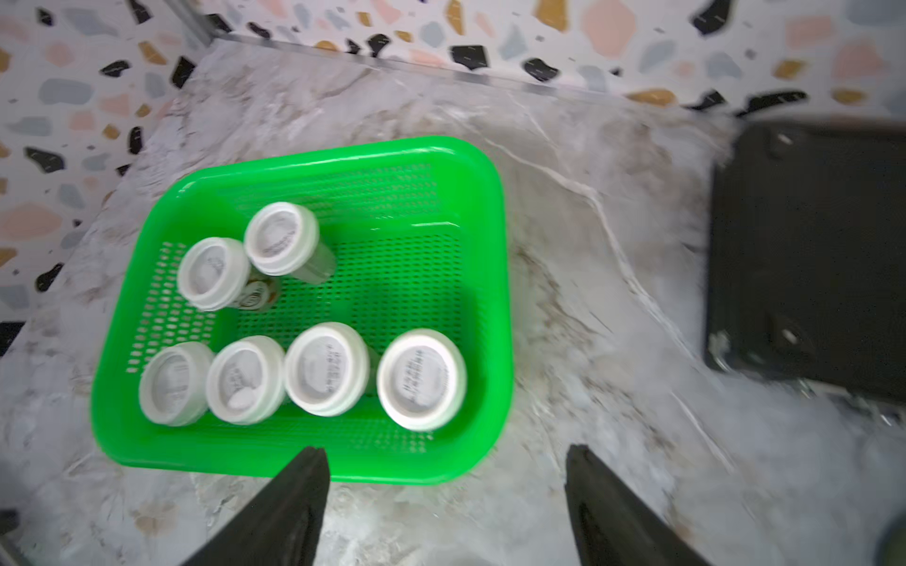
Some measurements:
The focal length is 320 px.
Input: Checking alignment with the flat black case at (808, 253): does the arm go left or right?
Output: Right.
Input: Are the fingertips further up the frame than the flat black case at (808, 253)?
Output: No.
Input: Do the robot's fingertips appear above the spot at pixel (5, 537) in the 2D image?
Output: Yes.
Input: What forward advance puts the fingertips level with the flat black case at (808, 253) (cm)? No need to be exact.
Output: 16 centimetres.
